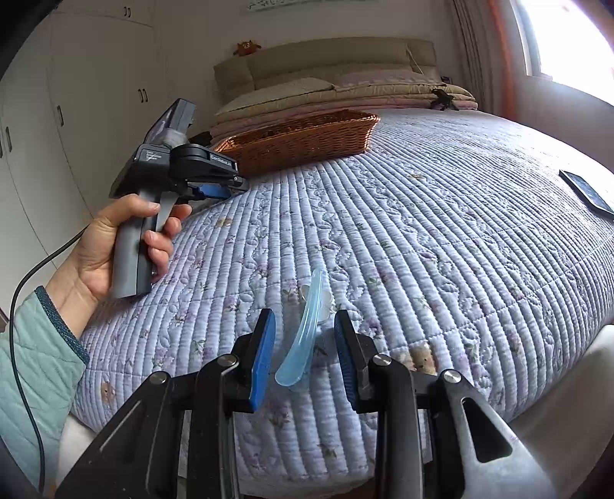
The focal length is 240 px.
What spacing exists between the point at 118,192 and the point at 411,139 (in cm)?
50.9

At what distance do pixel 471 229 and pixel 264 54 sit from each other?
199.3cm

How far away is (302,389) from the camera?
0.107 meters

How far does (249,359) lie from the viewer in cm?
7.9

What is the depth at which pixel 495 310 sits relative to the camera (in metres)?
0.109

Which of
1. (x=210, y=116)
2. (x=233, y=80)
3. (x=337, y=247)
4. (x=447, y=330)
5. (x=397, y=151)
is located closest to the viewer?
(x=447, y=330)

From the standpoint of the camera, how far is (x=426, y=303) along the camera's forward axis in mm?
127

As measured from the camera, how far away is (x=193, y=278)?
19.0cm

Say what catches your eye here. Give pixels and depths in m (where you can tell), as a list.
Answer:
- pale blue hair clip (305,329): 0.129 m
- dark phone (586,189)
- basket (303,142): 0.331 m

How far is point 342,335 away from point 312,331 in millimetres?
34

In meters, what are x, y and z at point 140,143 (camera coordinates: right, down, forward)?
(-1.156, -0.782, 1.210)

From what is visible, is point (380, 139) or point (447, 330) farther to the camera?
point (380, 139)

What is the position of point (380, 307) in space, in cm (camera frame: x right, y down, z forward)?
(4.4, 3.1, 13.2)

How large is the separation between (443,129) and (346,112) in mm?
309

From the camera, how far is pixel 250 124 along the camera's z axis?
3.762 feet

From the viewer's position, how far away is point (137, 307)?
0.173m

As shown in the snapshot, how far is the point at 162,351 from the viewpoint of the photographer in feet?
0.442

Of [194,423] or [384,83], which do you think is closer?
[194,423]
